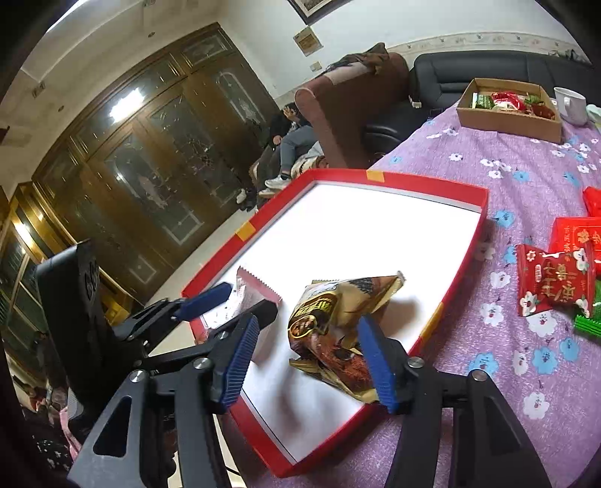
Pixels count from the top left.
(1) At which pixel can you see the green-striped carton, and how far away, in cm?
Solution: Not found
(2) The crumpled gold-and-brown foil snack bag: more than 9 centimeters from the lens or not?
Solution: Yes
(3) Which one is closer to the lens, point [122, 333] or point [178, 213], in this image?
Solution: Point [122, 333]
